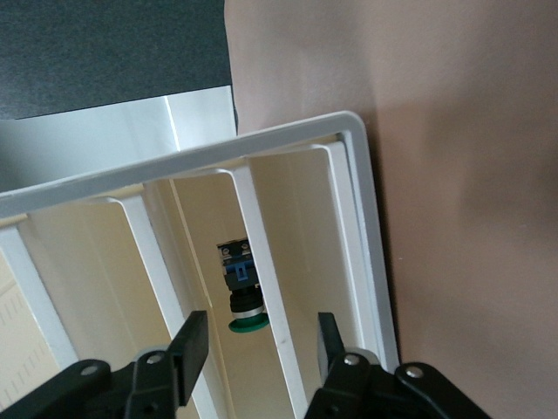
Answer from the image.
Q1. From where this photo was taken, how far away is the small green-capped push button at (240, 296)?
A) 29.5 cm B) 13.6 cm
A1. A

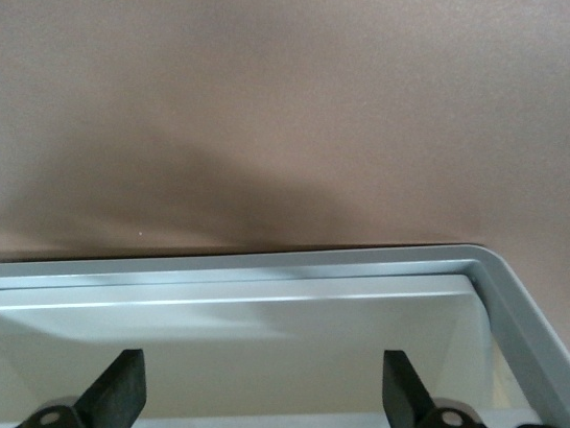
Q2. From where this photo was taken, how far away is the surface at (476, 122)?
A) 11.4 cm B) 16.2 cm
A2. B

